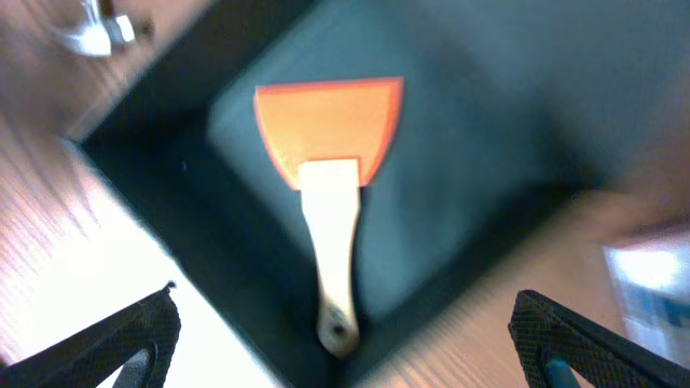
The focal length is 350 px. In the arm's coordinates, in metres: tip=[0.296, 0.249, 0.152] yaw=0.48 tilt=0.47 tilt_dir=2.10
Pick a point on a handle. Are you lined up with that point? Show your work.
Handle: at (329, 177)
Going straight down, the gripper lands at: (348, 250)
Offset right in the image: about -0.013 m
Offset up in the image: about 0.051 m
Image right, in the arm's axes = (cos(yaw), sin(yaw)) = (cos(0.48), sin(0.48)) = (0.887, 0.462)
Image up, in the arm's axes = (-sin(yaw), cos(yaw)) = (-0.462, 0.887)
Move = offset right * image right + offset up * image up = -0.013 * (0.887, 0.462) + 0.051 * (-0.462, 0.887) = (-0.035, 0.039) m
New position = tip + move = (0.296, 0.249) + (-0.035, 0.039) = (0.261, 0.288) m
Distance to move = sqrt((-0.035)^2 + 0.039^2) = 0.052 m
Lined up (within 0.02 m)? 0.052 >= 0.02, so no
